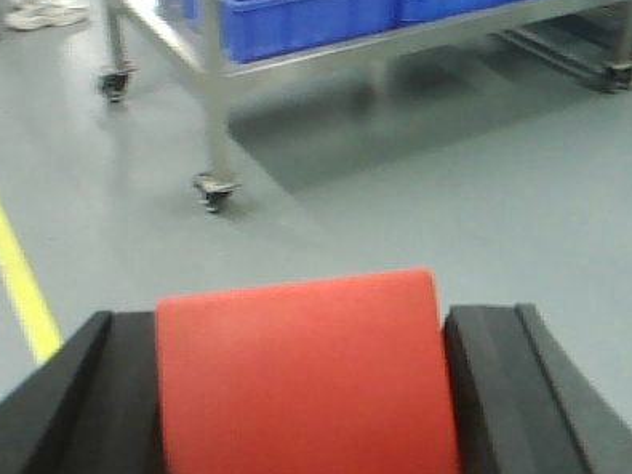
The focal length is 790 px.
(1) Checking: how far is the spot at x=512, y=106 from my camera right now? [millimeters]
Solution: approximately 2502 millimeters
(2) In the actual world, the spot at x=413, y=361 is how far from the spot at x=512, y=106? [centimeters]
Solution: approximately 251.0 centimeters
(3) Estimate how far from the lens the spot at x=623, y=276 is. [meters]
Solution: approximately 1.825 meters
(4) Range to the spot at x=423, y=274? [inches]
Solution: approximately 4.2 inches
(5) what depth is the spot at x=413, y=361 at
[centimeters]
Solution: approximately 10.8 centimeters
